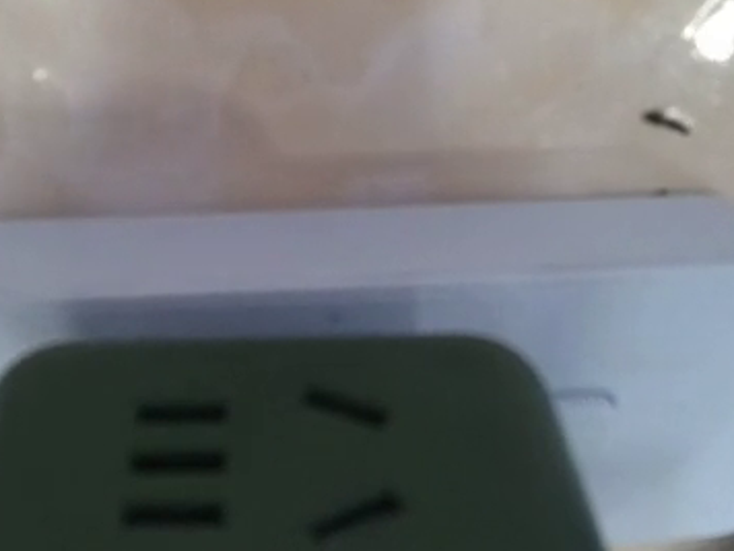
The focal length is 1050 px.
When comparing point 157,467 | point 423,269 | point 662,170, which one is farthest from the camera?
point 662,170

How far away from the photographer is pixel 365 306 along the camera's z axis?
0.396ft

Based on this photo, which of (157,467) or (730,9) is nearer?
(157,467)

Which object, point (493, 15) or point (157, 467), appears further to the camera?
point (493, 15)

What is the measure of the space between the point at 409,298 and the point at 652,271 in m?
0.030

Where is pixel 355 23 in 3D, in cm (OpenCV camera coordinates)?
(-0.1, -3.2, 13.3)

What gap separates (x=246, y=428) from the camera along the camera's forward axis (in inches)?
3.56

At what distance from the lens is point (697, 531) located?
14.5cm

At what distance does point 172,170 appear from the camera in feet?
0.454

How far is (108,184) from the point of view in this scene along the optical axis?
0.453ft

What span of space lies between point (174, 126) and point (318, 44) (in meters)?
0.022

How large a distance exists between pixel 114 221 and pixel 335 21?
39 millimetres

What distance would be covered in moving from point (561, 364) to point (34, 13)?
0.079 metres

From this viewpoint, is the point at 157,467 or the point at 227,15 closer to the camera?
the point at 157,467

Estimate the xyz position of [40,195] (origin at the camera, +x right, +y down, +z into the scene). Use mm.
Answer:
(-44, -11, 137)

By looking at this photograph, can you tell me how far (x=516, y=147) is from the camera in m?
0.144

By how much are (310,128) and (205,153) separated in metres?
0.014

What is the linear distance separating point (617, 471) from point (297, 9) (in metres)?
0.073

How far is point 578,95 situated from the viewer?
14.2 cm

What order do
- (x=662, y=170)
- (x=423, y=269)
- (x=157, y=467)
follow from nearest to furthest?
(x=157, y=467), (x=423, y=269), (x=662, y=170)

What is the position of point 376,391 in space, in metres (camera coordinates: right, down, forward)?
(0.001, 0.011, 0.097)

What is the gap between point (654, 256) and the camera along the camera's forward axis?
12.7 cm

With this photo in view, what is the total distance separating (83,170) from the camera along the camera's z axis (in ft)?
0.449
